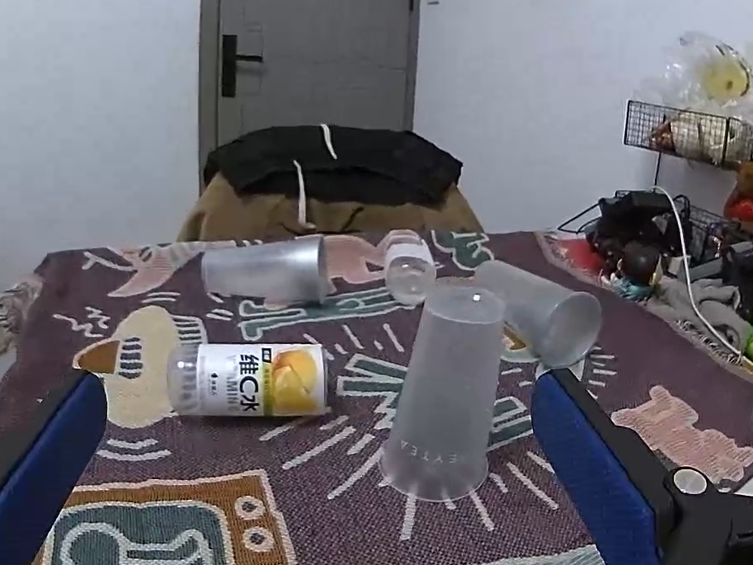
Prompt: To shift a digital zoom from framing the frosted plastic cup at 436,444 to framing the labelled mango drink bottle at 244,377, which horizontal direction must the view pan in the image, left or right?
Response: left

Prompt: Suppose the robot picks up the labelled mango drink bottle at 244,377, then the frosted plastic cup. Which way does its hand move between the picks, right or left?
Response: right

